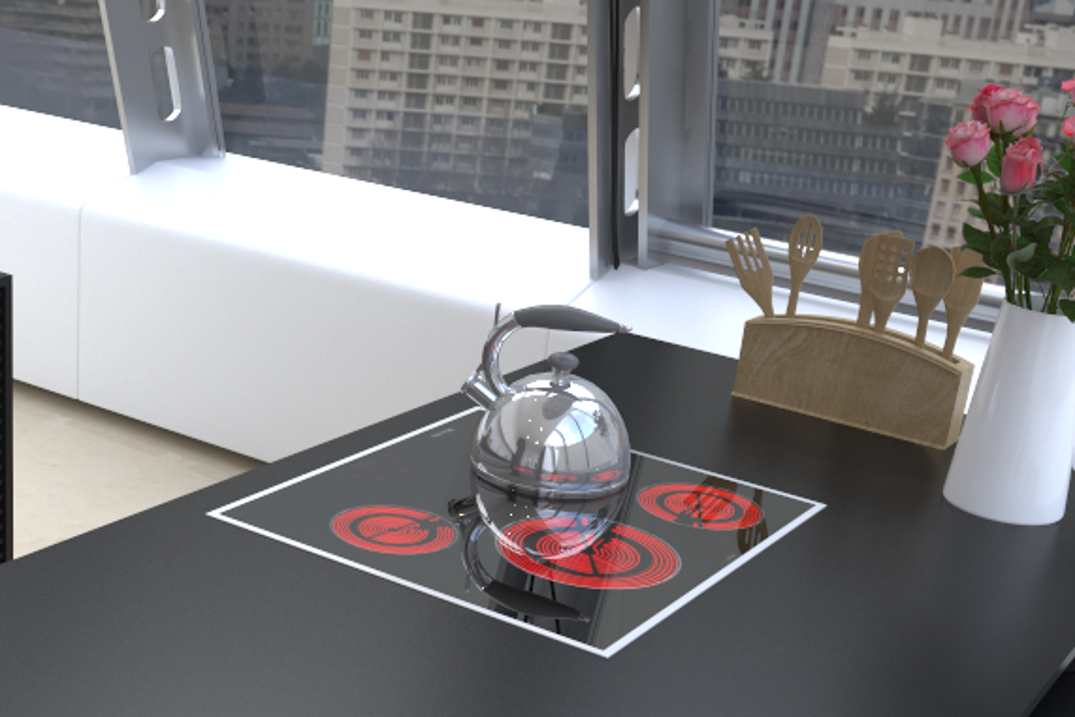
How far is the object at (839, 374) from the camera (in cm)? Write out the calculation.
Opposite edges: (740, 345), (967, 403)
True size ≈ 37.0 cm
Apparent size = √((967 − 740)² + (403 − 345)²) = 234 px
Focal length ≈ 1670 px
Depth = focal length × true size / apparent size = 1670 × 37.0 / 234 = 264.1 cm
